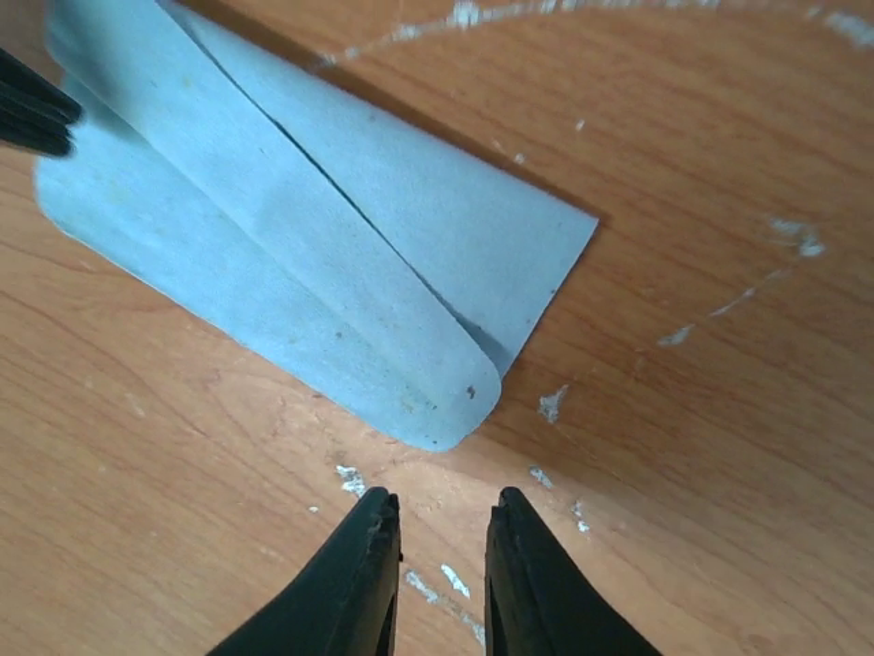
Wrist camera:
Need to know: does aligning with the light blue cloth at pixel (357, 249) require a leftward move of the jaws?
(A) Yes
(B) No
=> A
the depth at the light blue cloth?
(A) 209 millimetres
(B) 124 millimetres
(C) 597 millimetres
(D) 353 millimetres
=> B
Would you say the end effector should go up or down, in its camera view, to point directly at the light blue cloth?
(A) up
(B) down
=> A
